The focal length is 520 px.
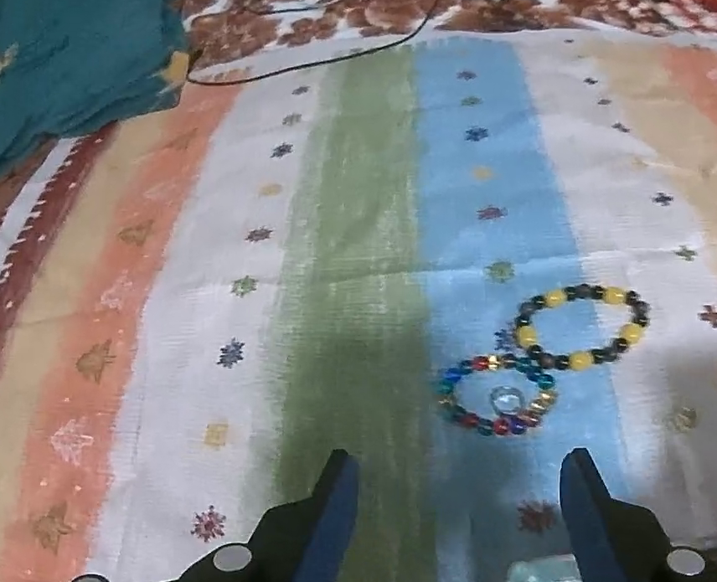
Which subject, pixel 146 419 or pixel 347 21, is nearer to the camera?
pixel 146 419

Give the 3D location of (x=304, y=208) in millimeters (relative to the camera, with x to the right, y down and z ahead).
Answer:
(-47, -69, 433)

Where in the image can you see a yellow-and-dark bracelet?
(581, 327)

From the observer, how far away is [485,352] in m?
0.313

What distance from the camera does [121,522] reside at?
0.279 meters

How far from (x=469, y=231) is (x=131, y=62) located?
601mm

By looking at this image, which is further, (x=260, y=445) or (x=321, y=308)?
(x=321, y=308)

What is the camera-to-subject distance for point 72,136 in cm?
65.4

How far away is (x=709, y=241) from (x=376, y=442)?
0.955ft

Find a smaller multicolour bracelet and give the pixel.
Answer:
(502, 399)

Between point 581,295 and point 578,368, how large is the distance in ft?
0.187

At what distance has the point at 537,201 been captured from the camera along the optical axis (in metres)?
0.389

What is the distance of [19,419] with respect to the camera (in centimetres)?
35.2

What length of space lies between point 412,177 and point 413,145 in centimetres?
4.9

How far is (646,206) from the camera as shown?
0.363 metres

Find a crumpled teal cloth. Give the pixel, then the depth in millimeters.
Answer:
(73, 54), 648 millimeters

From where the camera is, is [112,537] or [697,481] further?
[112,537]

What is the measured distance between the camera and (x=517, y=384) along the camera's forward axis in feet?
0.967

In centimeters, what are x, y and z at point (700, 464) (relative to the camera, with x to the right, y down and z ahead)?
(19.1, 9.7, 23.2)

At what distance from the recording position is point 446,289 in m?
0.351
